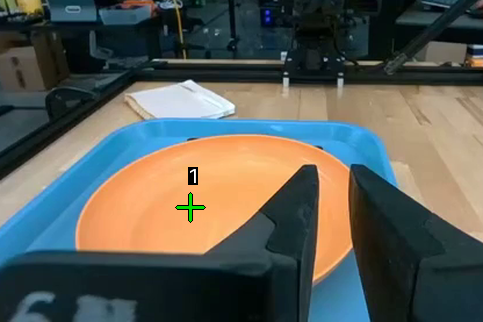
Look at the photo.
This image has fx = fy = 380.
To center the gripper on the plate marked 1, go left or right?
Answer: Looks like left.
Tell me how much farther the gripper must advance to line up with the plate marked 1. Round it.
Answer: Looks like 23 centimetres.
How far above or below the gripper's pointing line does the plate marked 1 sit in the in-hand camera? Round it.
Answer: 16 centimetres down in the wrist view.
